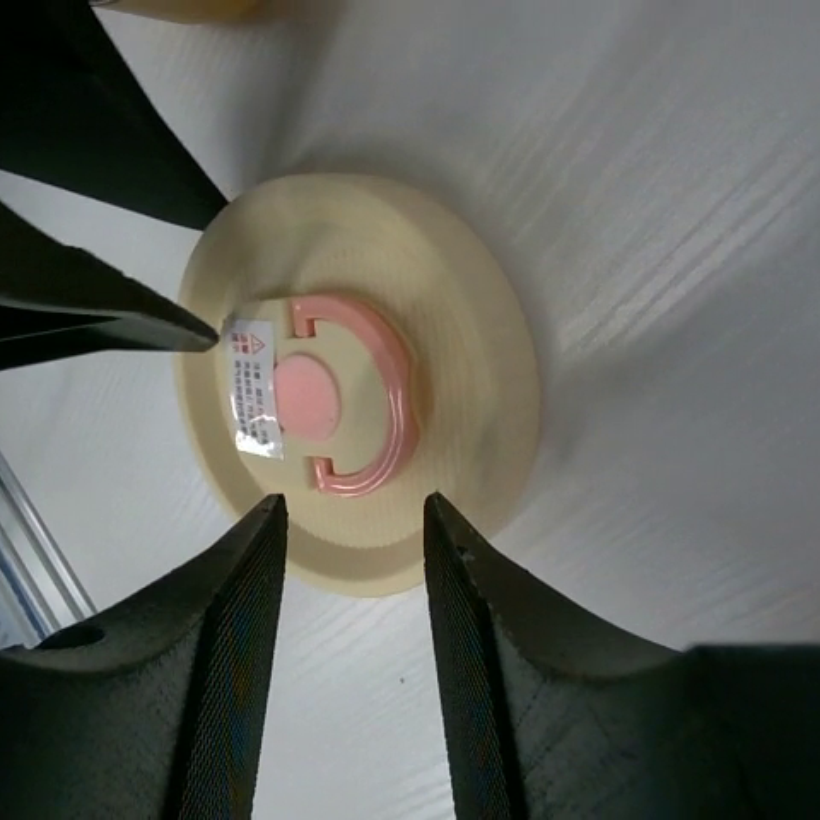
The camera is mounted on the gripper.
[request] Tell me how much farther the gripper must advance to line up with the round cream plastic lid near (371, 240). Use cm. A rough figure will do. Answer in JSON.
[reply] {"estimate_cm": 5}
